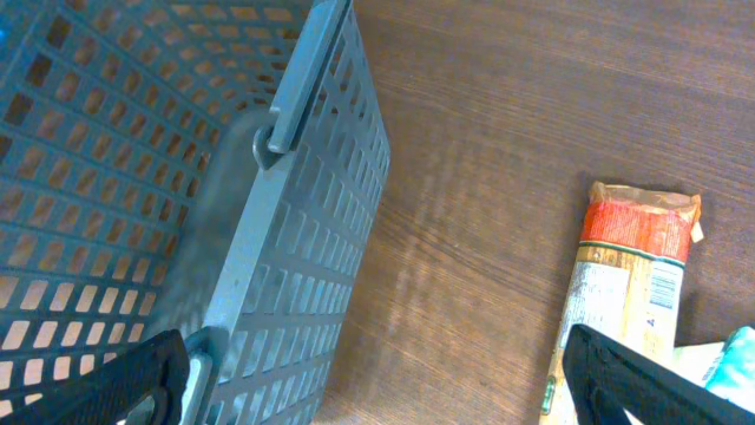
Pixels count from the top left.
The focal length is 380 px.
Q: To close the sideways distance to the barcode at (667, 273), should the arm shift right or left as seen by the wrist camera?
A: right
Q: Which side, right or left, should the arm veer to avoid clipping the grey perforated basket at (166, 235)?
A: right
